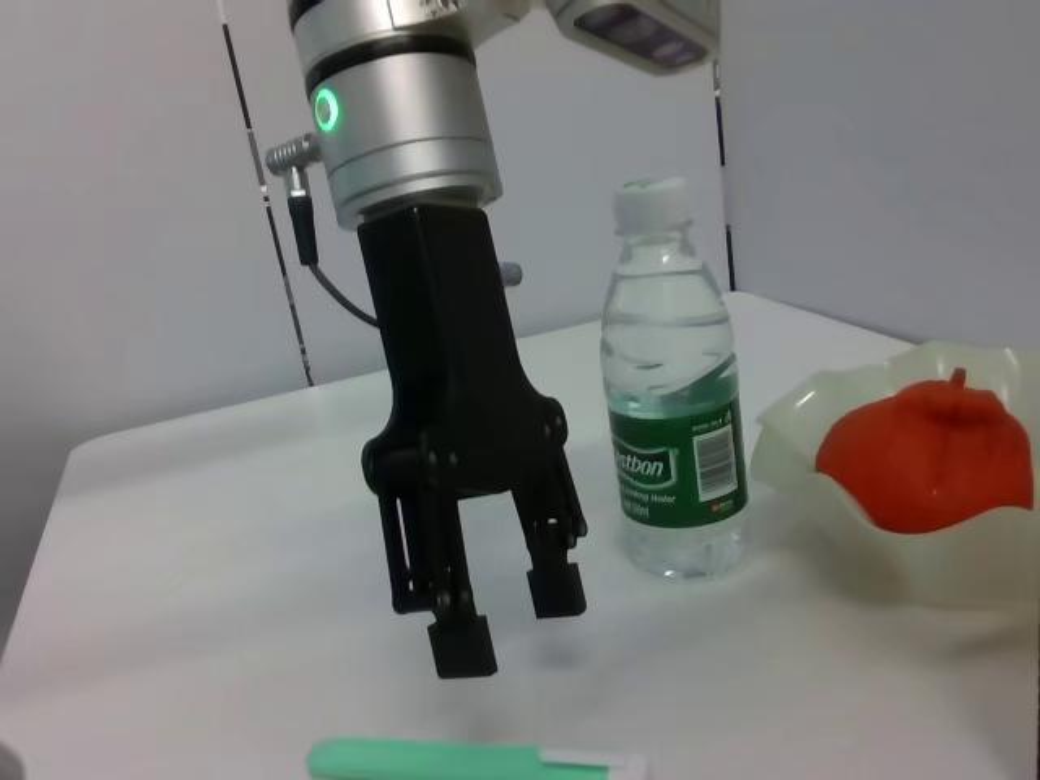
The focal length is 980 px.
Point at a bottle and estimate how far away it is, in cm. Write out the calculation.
Location: (675, 385)
Opposite edges: (647, 183), (695, 578)
Span in pixels = √((695 - 647)² + (578 - 183)²) = 398 px
Actual span ≈ 18.0 cm
Distance from the camera = focal length · actual span / span in pixels = 980 · 18.0 / 398 = 44.3 cm
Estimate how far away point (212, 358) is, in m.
0.82
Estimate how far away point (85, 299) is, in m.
0.77
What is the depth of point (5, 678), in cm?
46.4
